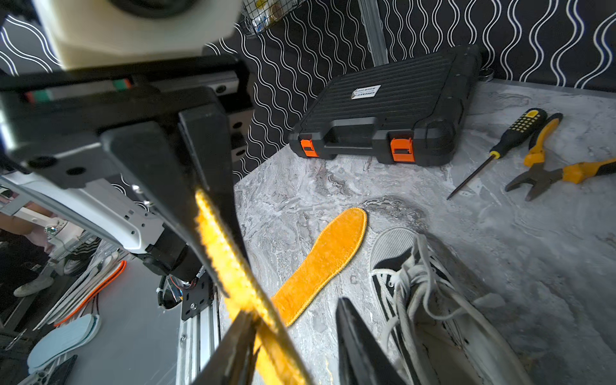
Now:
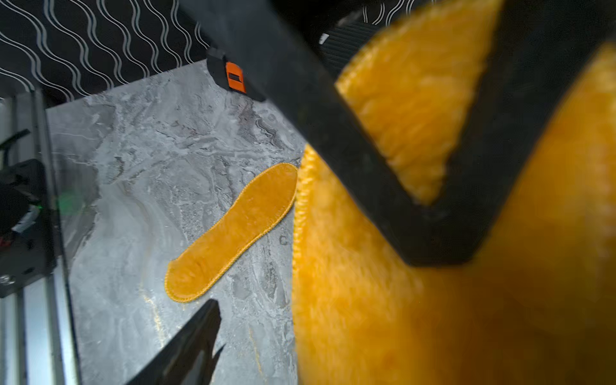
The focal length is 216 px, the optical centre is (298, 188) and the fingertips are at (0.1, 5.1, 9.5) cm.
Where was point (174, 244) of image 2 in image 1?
[273, 284]
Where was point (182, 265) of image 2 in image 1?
[277, 300]
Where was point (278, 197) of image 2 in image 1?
[346, 240]
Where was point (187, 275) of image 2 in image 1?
[280, 308]
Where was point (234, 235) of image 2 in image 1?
[312, 276]
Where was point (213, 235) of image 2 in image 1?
[297, 276]
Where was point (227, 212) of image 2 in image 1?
[307, 256]
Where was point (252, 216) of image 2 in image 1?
[326, 258]
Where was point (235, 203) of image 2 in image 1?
[313, 248]
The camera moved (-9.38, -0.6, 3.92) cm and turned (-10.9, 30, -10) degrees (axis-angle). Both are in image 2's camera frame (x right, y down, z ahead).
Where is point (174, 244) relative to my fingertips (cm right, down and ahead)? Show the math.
In image 1: (273, 284)
Lens distortion: small
With the camera's turn undone = (273, 284) rotated by (10.9, -30, 10) degrees = (127, 237)
Shift in x = 127 - 174 = -47 px
Pixels from centre = 127 - 298 = -171 px
Depth = (focal length · move right - pixels from centre · move ahead) / shift = (216 · (-9.38) - (-171) · 3.92) / (-47) = (-2026.08 - (-670.32)) / (-47) = -1355.76 / (-47) = 28.8 cm
Right of the camera ≈ -16.4 cm
Down from the camera ≈ 7.1 cm
From the fingertips = (right, down, depth) - fingertips = (-16.4, 7.1, 28.8) - (0.1, 5.1, 9.5) = (-16.5, 2.0, 19.3) cm
Would the fingertips close on that exact spot? no
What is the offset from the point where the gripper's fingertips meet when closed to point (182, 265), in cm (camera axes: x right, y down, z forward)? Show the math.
In image 1: (277, 300)
Lens distortion: small
With the camera's turn undone = (277, 300) rotated by (10.9, -30, 10) degrees = (131, 254)
Shift in x = 131 - 182 = -51 px
Pixels from centre = 131 - 298 = -167 px
Depth = (focal length · move right - pixels from centre · move ahead) / shift = (216 · (-9.38) - (-167) · 3.92) / (-51) = (-2026.08 - (-654.64)) / (-51) = -1371.44 / (-51) = 26.9 cm
Right of the camera ≈ -14.4 cm
Down from the camera ≈ 9.0 cm
From the fingertips = (right, down, depth) - fingertips = (-14.4, 9.0, 26.9) - (0.1, 5.1, 9.5) = (-14.5, 3.9, 17.4) cm
Would the fingertips close on that exact spot? no
